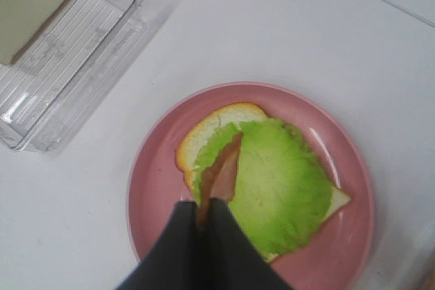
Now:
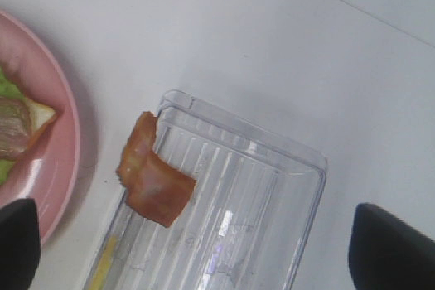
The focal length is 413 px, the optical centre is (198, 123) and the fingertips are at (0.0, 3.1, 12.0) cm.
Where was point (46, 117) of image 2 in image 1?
[343, 200]
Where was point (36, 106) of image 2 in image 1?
[336, 189]
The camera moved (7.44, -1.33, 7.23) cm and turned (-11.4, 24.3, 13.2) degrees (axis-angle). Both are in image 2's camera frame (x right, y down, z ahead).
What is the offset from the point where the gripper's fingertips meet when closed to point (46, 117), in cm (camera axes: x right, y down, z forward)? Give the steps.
In image 1: (343, 200)
Lens distortion: small
Without the rotation = (343, 200) rotated by (11.4, -24.3, -13.2) degrees = (166, 101)
Disparity in x = 166 - 46 = 120 px
Pixels from centre = 166 - 198 = -32 px
Depth = (focal length * move right - pixels from centre * move ahead) / disparity = (413 * 7.44 - (-32) * 7.23) / 120 = (3072.72 - (-231.36)) / 120 = 3304.08 / 120 = 27.5 cm
Right of the camera = (x - centre x) * depth / focal length = (46 - 198) * 27.5 / 413 = -10.1 cm
Down from the camera = (y - centre y) * depth / focal length = (117 - 123) * 27.5 / 413 = -0.4 cm
Offset = (right, down, depth) - fingertips = (-10.1, -0.4, 27.5) - (0.0, 3.1, 12.0) = (-10.1, -3.5, 15.5) cm
Would the fingertips close on that exact spot? no
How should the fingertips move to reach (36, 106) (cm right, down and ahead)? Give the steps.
In image 1: (336, 189)
Lens distortion: small
Without the rotation = (336, 189) rotated by (11.4, -24.3, -13.2) degrees = (158, 93)
Disparity in x = 158 - 36 = 122 px
Pixels from centre = 158 - 198 = -40 px
Depth = (focal length * move right - pixels from centre * move ahead) / disparity = (413 * 7.44 - (-40) * 7.23) / 122 = (3072.72 - (-289.2)) / 122 = 3361.92 / 122 = 27.6 cm
Right of the camera = (x - centre x) * depth / focal length = (36 - 198) * 27.6 / 413 = -10.8 cm
Down from the camera = (y - centre y) * depth / focal length = (106 - 123) * 27.6 / 413 = -1.1 cm
Offset = (right, down, depth) - fingertips = (-10.8, -1.1, 27.6) - (0.0, 3.1, 12.0) = (-10.8, -4.2, 15.6) cm
Would the fingertips close on that exact spot? no
